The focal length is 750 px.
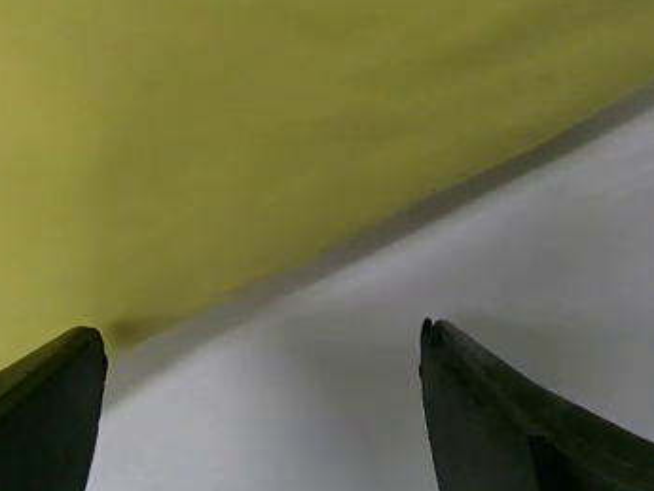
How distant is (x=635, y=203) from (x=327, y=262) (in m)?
0.071

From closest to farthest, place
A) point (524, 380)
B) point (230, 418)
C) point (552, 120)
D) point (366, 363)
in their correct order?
point (524, 380), point (552, 120), point (366, 363), point (230, 418)

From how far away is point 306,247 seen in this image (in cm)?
18.1

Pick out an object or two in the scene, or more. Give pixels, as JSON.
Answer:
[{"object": "cloth", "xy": [152, 29]}]

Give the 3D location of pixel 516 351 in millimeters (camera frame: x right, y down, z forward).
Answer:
(42, 24, 169)

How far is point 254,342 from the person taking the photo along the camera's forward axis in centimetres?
20.4

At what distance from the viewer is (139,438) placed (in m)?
0.240

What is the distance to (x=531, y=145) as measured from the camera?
15.2 cm

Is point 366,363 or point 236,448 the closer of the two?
point 366,363

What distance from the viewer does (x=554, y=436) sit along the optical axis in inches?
3.49

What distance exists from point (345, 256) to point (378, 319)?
17 millimetres

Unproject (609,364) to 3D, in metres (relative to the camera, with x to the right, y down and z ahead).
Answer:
(0.059, 0.025, 0.160)

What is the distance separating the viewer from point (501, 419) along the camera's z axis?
0.096 metres

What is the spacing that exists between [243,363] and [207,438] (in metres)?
0.033

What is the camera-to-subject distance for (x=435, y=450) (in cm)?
14.0

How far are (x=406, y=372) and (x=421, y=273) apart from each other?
27 millimetres

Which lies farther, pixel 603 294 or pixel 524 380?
pixel 603 294

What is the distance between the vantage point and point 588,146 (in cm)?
14.7
